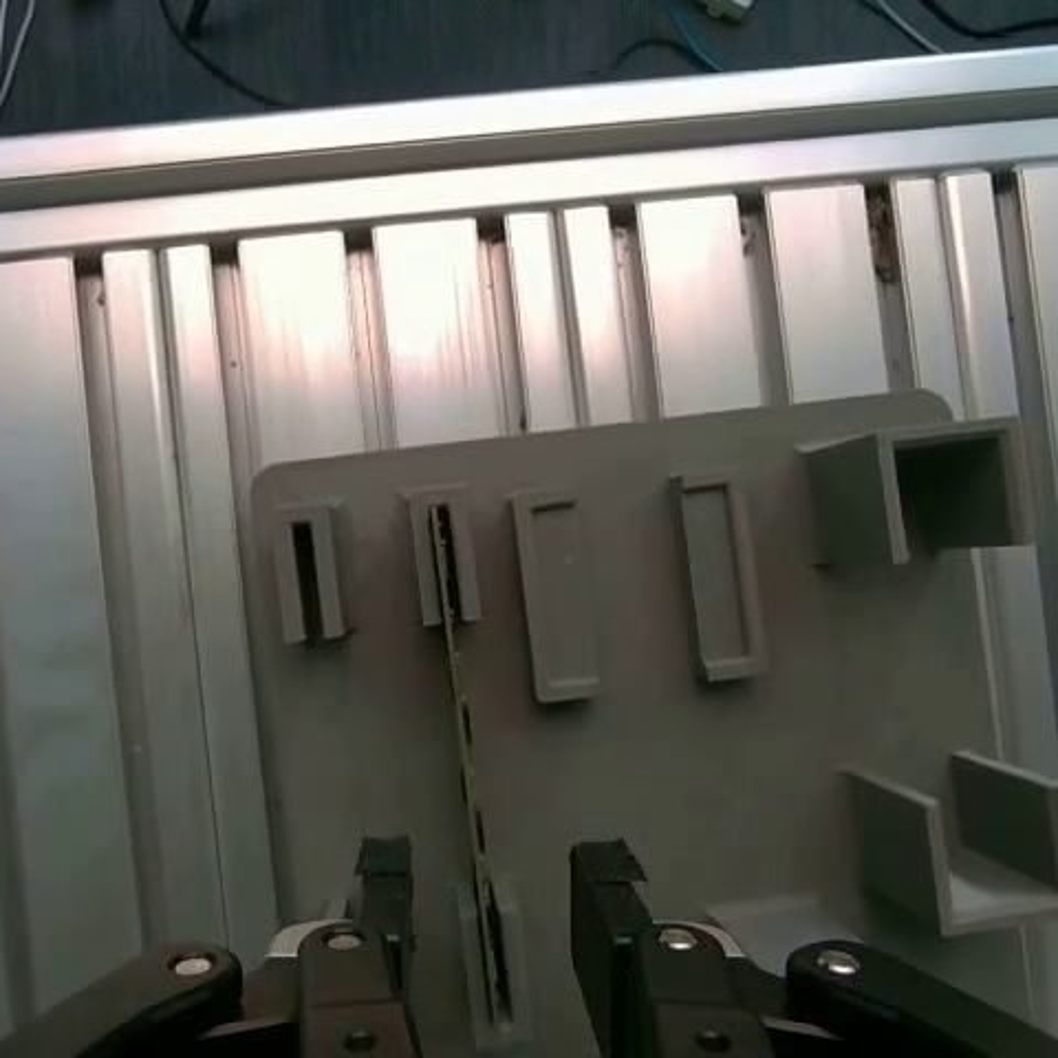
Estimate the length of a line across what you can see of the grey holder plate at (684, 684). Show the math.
Actual size ~ 21.2 cm
Edge pixels: (267, 772), (988, 699)
Apparent size = sqrt((988 - 267)**2 + (772 - 699)**2) = 725 px
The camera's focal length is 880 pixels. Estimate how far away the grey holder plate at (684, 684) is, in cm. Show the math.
Depth = focal length * actual size / apparent size = 880 * 21.2 / 725 = 25.7 cm
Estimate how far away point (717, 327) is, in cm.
26.1
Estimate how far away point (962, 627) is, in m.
0.25
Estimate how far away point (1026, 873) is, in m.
0.23
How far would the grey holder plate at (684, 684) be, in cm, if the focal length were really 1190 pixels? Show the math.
Depth = focal length * actual size / apparent size = 1190 * 21.2 / 725 = 34.8 cm
